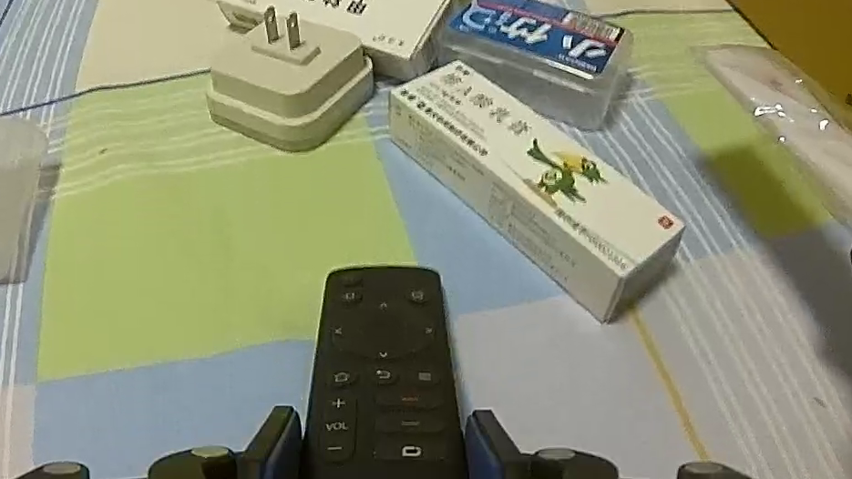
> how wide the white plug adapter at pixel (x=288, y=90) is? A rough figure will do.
About 69 mm.
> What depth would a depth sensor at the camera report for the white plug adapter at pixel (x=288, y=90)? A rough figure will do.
About 275 mm.
